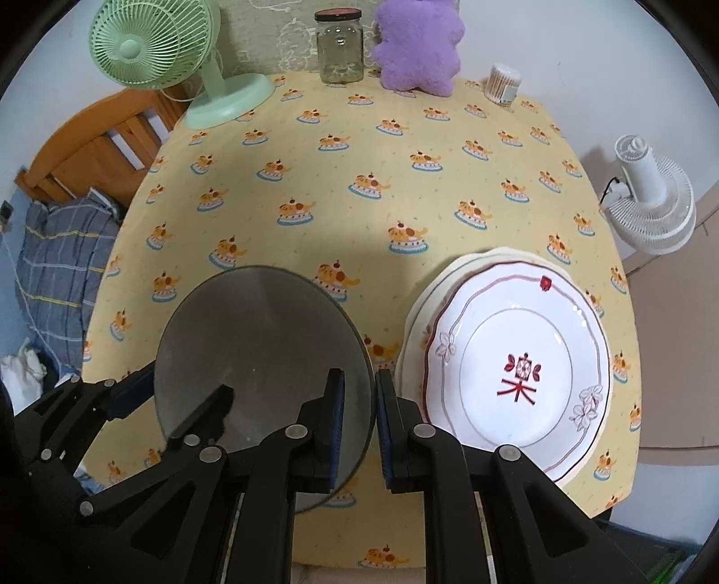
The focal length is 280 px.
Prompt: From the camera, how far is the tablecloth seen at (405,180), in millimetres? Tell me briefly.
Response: Somewhere near 279 mm.

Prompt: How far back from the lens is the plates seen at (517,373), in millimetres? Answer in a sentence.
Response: That's 190 mm.

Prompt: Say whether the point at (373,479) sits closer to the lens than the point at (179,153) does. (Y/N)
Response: Y

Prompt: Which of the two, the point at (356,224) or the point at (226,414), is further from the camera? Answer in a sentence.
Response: That's the point at (356,224).

